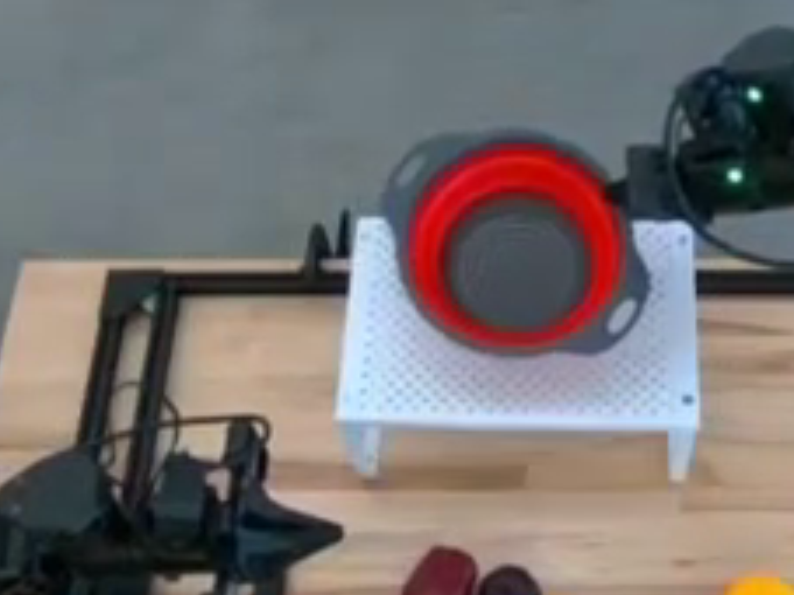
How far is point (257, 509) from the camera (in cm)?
85.2
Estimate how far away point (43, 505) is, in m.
0.777
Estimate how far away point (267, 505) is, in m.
0.859
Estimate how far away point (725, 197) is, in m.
0.876
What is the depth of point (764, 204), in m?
0.867
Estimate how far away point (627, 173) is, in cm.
84.3
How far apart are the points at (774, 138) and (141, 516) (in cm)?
55.3
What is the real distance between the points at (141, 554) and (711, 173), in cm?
52.8
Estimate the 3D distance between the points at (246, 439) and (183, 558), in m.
0.104
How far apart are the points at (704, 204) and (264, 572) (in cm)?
45.2
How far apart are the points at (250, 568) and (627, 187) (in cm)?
40.4
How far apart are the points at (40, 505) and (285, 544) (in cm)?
17.3
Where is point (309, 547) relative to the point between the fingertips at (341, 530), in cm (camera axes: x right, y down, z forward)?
-2.4, 1.3, -0.3
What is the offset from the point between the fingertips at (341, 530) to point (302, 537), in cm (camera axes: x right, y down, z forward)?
-2.7, 0.4, -1.1
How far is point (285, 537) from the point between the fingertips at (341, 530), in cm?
4.3
